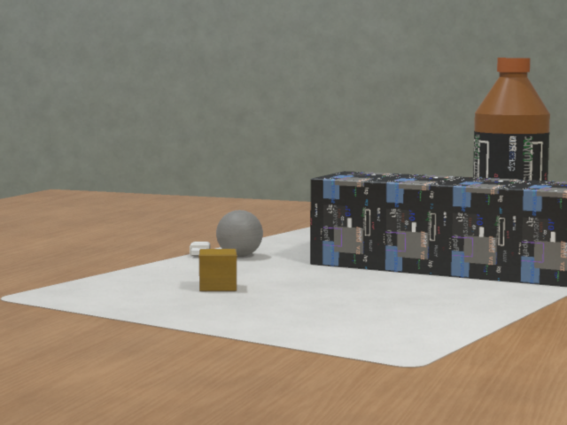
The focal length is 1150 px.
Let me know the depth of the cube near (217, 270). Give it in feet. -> 2.7 ft
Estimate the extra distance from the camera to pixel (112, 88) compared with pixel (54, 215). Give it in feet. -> 10.4 ft
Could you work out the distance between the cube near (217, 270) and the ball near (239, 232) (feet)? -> 0.4 ft
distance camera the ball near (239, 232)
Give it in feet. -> 3.1 ft
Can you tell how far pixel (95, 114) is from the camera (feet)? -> 14.5 ft
